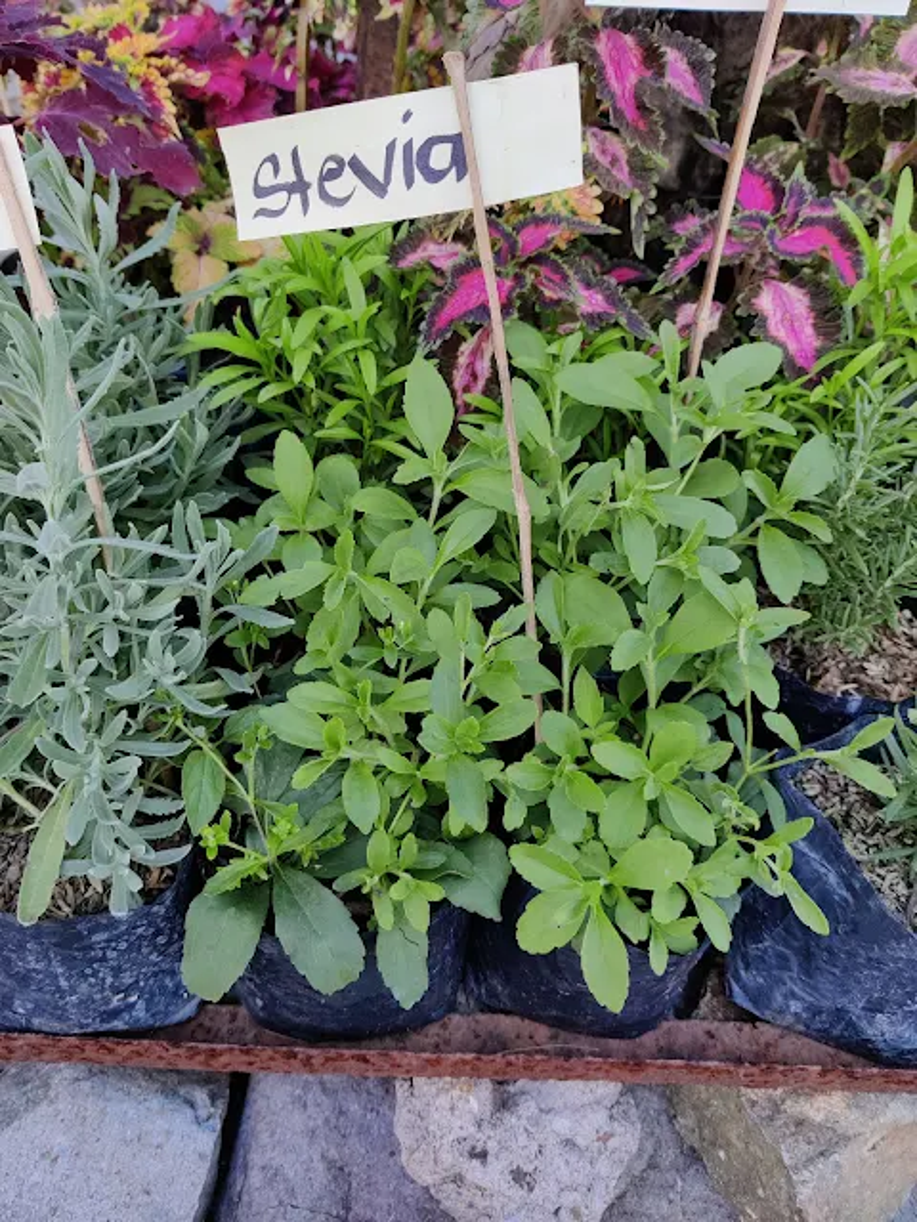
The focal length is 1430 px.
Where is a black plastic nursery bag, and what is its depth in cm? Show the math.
Location: (358, 997)
Edge pixels: (245, 1007), (461, 970)
Size in pixels = √((461 - 245)² + (1007 - 970)²) = 219 px
Actual size ≈ 10.0 cm
Depth = focal length × actual size / size in pixels = 1430 × 10.0 / 219 = 65.3 cm
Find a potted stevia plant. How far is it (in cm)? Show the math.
Location: (362, 753)
Edge pixels: (321, 1033), (425, 363)
Size in pixels = √((425 - 321)² + (1033 - 363)²) = 678 px
Actual size ≈ 28.7 cm
Depth = focal length × actual size / size in pixels = 1430 × 28.7 / 678 = 60.5 cm
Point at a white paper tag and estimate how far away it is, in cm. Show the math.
Location: (404, 155)
Edge pixels: (235, 186), (579, 125)
Size in pixels = √((579 - 235)² + (186 - 125)²) = 349 px
Actual size ≈ 13.6 cm
Depth = focal length × actual size / size in pixels = 1430 × 13.6 / 349 = 55.7 cm
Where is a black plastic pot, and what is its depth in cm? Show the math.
Location: (566, 982)
Edge pixels: (469, 959), (694, 1005)
Size in pixels = √((694 - 469)² + (1005 - 959)²) = 230 px
Actual size ≈ 10.6 cm
Depth = focal length × actual size / size in pixels = 1430 × 10.6 / 230 = 65.9 cm
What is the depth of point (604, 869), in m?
0.587
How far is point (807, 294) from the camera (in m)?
0.686
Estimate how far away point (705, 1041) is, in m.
0.677
